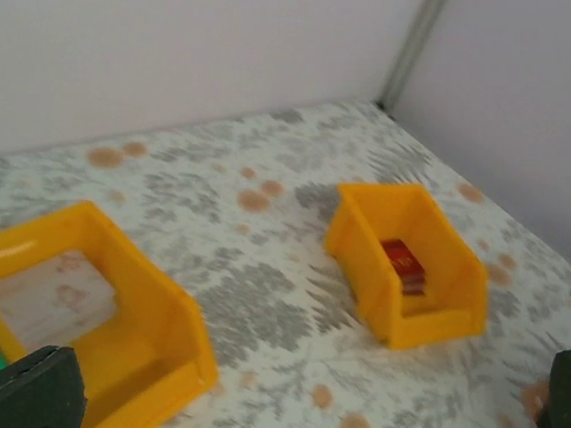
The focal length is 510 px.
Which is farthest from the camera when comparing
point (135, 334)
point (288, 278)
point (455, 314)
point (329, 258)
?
point (329, 258)

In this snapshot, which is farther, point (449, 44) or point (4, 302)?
point (449, 44)

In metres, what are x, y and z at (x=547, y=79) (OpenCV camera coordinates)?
(0.399, -0.204, 0.737)

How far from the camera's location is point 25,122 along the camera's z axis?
54.6cm

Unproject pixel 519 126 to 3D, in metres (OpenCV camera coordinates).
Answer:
(0.377, -0.142, 0.787)

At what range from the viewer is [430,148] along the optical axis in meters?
0.917

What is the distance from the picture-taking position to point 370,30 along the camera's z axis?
2.637 feet

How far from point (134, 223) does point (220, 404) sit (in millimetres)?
213

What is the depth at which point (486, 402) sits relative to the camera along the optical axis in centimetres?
48.9

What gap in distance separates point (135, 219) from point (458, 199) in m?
0.472

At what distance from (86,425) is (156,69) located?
39.7 centimetres

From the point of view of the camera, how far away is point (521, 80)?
2.507ft

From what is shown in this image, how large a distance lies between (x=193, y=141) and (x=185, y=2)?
0.176 metres

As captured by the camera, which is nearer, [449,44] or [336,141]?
[336,141]

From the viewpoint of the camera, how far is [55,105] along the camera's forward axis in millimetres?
553

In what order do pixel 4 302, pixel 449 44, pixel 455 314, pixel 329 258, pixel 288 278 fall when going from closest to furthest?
pixel 4 302 < pixel 455 314 < pixel 288 278 < pixel 329 258 < pixel 449 44

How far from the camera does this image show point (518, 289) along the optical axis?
0.632 meters

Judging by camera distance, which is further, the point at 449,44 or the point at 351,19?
the point at 449,44

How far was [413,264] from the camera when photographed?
0.584 metres

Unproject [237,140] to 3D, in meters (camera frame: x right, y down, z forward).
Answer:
(-0.065, -0.103, 0.699)

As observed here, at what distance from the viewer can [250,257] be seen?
543mm

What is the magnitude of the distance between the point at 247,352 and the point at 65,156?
1.020 feet

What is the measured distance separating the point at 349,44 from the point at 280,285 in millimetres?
450
